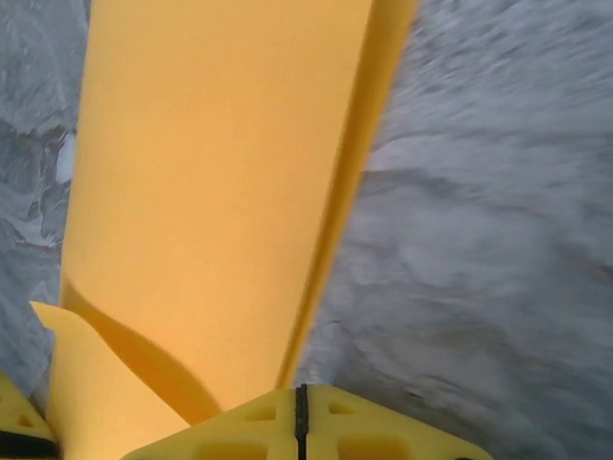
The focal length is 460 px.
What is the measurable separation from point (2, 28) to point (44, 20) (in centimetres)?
3.6

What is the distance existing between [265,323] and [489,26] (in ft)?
0.239

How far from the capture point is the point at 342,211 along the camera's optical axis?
93mm

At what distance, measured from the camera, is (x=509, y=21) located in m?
0.074

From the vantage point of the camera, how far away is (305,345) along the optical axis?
10.0 centimetres

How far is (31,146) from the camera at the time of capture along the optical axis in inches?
6.76

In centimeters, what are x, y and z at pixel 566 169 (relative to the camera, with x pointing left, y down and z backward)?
(-3.9, -0.9, -7.0)

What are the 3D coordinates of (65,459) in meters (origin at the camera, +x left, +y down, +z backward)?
(0.087, 0.083, -0.163)

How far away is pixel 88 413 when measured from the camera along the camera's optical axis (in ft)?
0.497

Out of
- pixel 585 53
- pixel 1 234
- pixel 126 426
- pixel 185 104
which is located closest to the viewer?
pixel 585 53

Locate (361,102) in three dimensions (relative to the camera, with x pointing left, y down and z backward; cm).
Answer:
(-1.0, -2.4, -8.9)

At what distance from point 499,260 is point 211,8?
0.281 feet

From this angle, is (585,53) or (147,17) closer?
(585,53)

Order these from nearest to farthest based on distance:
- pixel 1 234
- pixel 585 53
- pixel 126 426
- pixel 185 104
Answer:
pixel 585 53 → pixel 185 104 → pixel 126 426 → pixel 1 234

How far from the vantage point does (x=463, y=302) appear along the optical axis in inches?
3.15

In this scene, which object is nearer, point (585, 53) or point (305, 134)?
point (585, 53)

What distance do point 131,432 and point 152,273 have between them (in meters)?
0.051

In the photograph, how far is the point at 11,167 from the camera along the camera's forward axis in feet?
0.600

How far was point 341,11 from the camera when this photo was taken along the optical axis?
8.9cm

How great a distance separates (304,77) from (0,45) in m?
0.159

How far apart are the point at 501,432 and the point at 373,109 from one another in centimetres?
6.1

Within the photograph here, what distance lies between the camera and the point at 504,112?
0.075 meters

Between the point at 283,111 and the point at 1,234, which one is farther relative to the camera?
the point at 1,234
